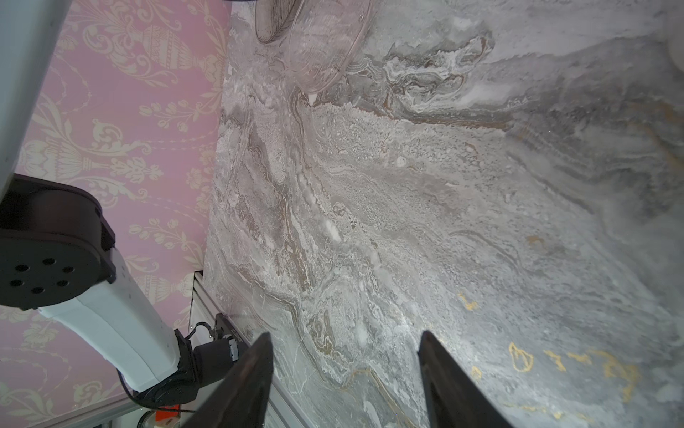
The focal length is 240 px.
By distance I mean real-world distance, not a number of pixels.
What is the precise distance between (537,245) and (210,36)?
0.800 meters

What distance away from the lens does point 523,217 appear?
0.539ft

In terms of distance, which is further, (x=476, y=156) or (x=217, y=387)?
(x=476, y=156)

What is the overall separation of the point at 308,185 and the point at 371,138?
4.52 inches

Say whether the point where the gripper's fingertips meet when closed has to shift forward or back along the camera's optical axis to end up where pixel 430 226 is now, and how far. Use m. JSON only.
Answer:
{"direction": "forward", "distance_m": 0.115}

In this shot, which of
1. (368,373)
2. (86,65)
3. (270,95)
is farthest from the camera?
(86,65)

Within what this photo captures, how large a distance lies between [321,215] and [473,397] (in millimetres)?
259

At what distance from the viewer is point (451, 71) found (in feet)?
0.670

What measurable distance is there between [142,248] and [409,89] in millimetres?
692

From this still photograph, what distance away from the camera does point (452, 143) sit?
7.89 inches

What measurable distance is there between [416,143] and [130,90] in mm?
654

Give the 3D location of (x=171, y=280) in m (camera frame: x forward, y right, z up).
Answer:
(0.643, -0.463, -0.181)

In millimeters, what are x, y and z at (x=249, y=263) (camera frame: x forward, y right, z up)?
(444, -174, -95)

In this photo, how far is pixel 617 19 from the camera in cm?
13.9

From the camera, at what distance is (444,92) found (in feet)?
0.681

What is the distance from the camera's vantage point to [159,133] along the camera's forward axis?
580 mm

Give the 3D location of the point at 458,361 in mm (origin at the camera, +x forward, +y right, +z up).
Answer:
(188, 90, -112)

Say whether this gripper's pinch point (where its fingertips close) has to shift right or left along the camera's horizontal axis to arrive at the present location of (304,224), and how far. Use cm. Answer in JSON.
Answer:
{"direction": "left", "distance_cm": 5.5}

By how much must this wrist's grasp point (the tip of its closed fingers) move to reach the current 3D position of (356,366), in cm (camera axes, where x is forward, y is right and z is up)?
(16.4, 1.4, -10.8)

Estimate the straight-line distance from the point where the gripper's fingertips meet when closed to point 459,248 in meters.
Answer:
0.136

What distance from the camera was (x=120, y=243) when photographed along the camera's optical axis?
0.560 meters

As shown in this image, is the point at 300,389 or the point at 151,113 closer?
the point at 300,389

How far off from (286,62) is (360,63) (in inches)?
6.83

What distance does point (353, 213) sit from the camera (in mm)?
272

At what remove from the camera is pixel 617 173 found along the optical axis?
0.135 m

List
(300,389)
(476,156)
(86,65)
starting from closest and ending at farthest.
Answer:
(476,156), (300,389), (86,65)

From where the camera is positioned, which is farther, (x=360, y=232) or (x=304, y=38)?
(x=304, y=38)
